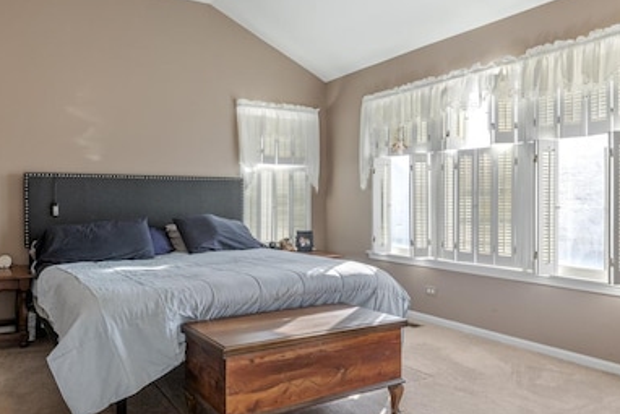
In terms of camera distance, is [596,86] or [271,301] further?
[596,86]

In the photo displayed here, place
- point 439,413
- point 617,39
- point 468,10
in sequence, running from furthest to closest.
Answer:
point 468,10, point 617,39, point 439,413

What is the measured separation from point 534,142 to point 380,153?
1.57 metres

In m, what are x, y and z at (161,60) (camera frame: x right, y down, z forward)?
(-1.47, -1.44, 4.81)

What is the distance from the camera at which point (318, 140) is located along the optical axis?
19.5ft

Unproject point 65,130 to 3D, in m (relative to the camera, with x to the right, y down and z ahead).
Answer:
(-2.20, -0.69, 4.27)

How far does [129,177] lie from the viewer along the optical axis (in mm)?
4532

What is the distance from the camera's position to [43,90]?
164 inches

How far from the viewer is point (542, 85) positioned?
13.2 ft

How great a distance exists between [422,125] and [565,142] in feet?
4.27

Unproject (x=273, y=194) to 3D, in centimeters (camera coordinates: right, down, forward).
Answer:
(-43, -14, 562)

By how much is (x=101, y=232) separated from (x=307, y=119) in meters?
2.80

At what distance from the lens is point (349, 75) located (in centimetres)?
576

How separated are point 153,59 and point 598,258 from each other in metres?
4.05

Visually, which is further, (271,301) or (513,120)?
(513,120)

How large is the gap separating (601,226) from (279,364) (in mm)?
2627

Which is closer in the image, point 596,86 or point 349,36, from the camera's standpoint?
point 596,86

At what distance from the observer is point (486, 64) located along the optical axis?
174 inches

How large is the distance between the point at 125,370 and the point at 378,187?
3.62 m

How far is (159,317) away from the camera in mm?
2473

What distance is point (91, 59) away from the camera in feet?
14.5

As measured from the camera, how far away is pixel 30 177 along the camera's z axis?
403cm

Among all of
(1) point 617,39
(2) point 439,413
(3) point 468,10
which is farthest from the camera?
(3) point 468,10
